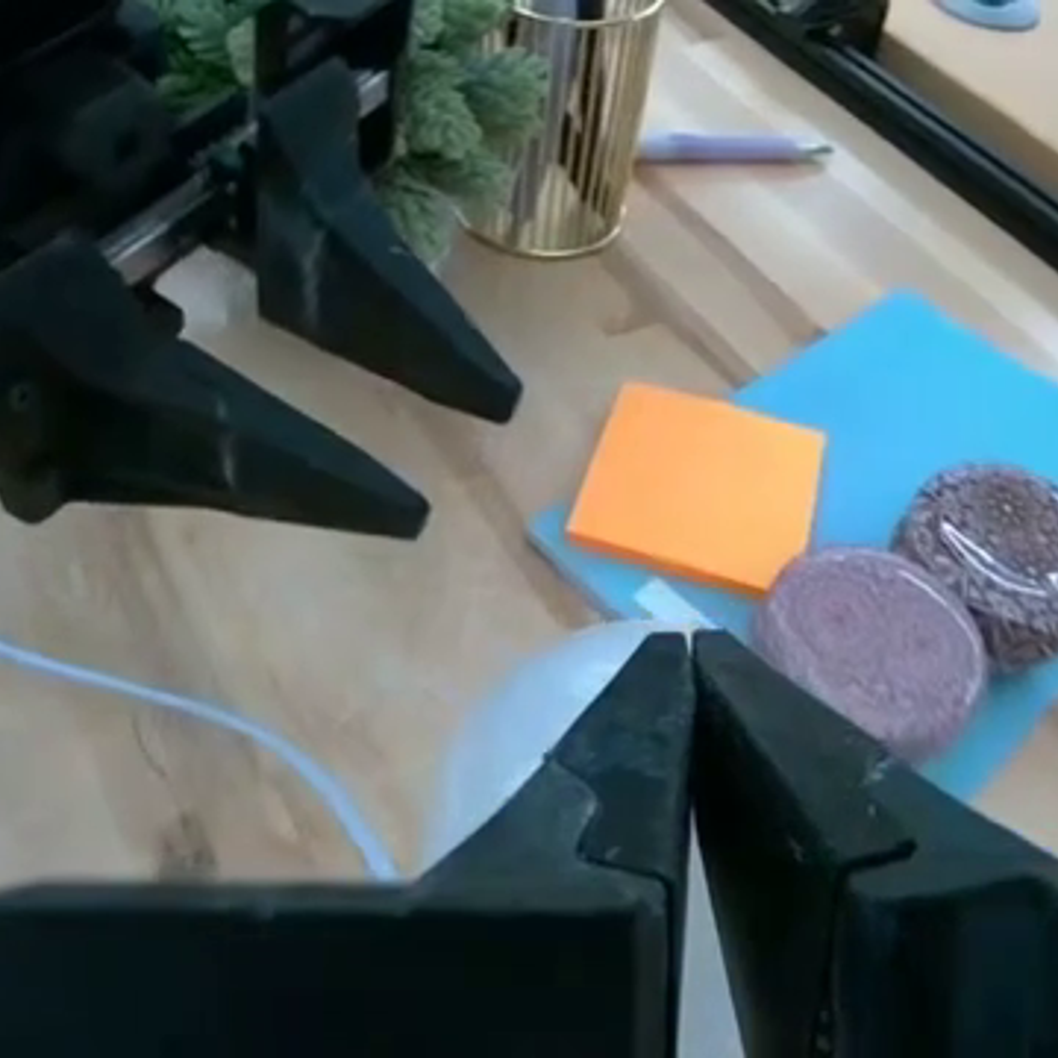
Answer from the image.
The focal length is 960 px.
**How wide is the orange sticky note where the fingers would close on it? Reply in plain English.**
I'd put it at 3.0 in.

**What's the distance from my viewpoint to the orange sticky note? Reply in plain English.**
Approximately 12.5 in.

